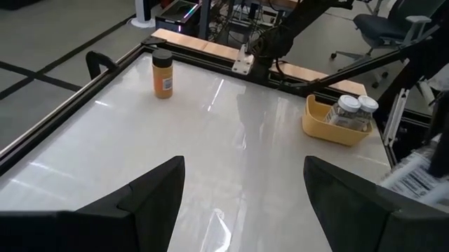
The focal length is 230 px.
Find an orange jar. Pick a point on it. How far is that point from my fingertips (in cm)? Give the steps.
Where the fingertips would meet: at (247, 167), depth: about 11.0 cm
Orange jar: at (163, 56), depth: about 50.6 cm
Forward = object depth - fingertip depth = 50.6 - 11.0 = 39.6 cm
Right of the fingertips: about -15.0 cm
Down from the fingertips: about -18.0 cm
Total distance = sqrt(forward^2 + right^2 + down^2) = sqrt(39.6^2 + (-15.0)^2 + (-18.0)^2) = 46.0 cm
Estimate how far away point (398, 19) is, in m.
2.593
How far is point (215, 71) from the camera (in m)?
0.698
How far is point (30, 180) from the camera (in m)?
0.378
